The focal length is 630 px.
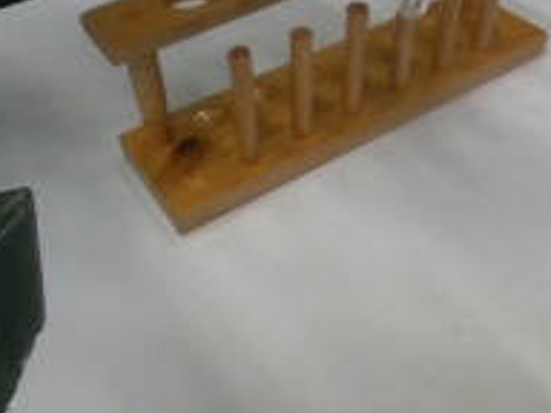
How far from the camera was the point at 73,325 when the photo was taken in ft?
0.842

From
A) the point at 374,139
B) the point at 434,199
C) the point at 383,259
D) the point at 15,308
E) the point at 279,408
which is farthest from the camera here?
the point at 374,139

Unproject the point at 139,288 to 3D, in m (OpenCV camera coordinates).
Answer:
(-0.058, 0.035, 0.267)

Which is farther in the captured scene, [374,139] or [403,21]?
[374,139]

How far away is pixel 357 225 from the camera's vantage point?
11.18 inches

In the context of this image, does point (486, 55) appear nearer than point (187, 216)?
No

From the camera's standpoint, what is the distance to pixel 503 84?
34.7 cm

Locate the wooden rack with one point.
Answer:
(322, 73)

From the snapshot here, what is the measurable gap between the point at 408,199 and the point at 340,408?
0.355ft

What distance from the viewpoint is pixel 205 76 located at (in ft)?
1.222

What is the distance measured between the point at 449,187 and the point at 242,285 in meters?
0.110

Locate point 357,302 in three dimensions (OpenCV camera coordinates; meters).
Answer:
(0.033, 0.039, 0.255)

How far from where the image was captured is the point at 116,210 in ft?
0.983

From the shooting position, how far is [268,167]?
0.960ft

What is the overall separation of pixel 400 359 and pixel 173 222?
4.60 inches

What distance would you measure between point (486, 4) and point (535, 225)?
0.123 m

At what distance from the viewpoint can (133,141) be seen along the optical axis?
0.311 meters

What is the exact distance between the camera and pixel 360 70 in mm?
294
